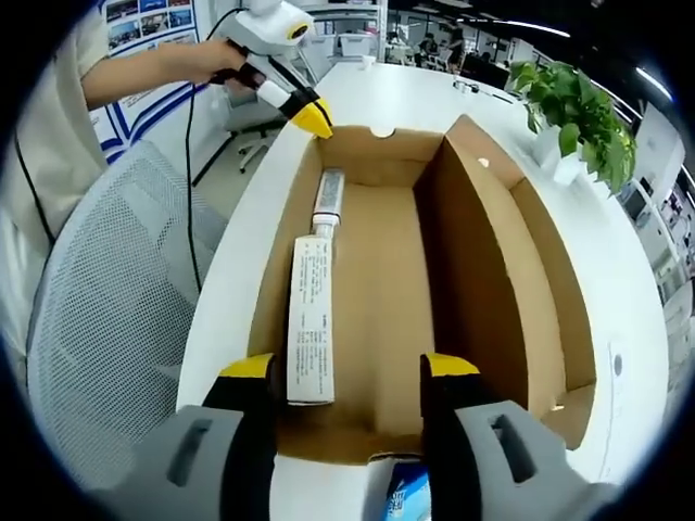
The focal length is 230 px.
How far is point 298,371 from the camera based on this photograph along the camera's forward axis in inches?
4.65

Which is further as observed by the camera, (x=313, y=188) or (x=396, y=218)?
(x=396, y=218)

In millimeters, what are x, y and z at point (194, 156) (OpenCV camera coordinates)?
(-1290, -838, 1472)

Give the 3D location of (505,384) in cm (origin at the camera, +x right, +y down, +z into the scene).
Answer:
(9.8, 8.0, 10.1)

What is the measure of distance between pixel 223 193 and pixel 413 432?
5.794 feet

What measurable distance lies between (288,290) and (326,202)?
11.4 centimetres

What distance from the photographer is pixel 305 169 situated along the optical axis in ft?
0.681

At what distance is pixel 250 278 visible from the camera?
0.226 m

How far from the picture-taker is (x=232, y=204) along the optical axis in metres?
1.405

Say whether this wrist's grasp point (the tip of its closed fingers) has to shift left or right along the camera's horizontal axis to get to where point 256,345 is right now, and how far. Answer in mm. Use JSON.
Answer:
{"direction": "left", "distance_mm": 64}

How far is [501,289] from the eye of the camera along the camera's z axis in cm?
13.0

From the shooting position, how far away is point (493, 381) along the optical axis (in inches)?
4.46

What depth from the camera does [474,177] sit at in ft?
0.611

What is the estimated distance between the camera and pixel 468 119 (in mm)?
209

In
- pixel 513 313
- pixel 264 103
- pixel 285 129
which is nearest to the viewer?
pixel 513 313

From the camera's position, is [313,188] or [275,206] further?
[275,206]

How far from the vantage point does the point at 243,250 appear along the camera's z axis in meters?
0.246

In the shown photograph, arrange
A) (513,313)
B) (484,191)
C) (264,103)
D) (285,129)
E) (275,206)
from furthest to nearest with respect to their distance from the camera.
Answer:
(264,103) → (285,129) → (275,206) → (484,191) → (513,313)

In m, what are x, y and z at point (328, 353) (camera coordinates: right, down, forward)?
(-0.012, 0.057, 0.125)

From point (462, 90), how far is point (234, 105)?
5.371ft

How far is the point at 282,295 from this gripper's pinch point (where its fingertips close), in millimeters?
71

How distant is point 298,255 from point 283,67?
0.724ft

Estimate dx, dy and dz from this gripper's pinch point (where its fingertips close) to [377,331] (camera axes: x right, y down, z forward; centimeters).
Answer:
(1.4, 1.1, 6.5)

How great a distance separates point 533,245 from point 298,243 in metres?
0.279

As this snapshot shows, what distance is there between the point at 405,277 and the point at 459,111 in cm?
61.9

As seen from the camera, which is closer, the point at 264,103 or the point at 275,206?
the point at 275,206

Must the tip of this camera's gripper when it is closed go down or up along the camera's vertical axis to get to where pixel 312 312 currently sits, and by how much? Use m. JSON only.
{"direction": "up", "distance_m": 0.021}
